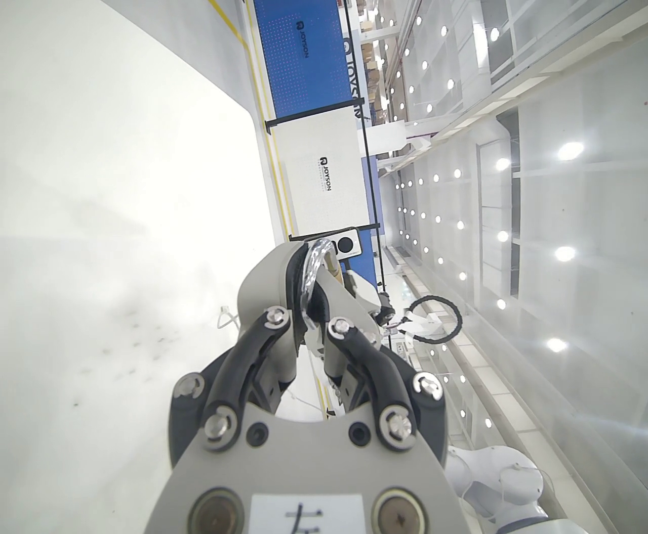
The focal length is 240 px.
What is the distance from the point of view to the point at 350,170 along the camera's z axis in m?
2.591

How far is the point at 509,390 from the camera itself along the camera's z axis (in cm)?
437.7

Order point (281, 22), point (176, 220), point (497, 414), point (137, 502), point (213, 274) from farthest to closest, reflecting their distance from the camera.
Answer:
point (497, 414), point (281, 22), point (213, 274), point (176, 220), point (137, 502)

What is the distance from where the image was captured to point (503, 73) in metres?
3.531

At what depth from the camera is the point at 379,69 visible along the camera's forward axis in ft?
20.880

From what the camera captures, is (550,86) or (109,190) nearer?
(109,190)

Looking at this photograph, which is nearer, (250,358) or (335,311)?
(250,358)

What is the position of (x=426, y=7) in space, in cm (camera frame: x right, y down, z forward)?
(236.5, -552.4, 465.4)

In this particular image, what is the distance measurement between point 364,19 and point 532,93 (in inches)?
170.99

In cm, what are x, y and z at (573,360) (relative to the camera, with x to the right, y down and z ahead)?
(385.3, 139.7, 330.2)

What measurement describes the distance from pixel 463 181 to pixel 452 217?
2.916ft

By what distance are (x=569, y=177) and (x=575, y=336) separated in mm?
2297

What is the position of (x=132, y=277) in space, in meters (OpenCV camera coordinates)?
(-0.178, 0.010, 0.230)

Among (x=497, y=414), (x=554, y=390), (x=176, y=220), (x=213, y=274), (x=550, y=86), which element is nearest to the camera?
(x=176, y=220)

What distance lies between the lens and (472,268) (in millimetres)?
5367

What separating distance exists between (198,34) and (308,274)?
80.08 inches

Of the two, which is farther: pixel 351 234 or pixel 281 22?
pixel 281 22

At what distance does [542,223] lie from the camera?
361.8 centimetres

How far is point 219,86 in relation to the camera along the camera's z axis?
5.280 feet

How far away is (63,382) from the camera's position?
0.162 m

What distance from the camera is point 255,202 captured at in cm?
55.9

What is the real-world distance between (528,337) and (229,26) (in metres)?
5.935

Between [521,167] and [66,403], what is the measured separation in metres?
5.440
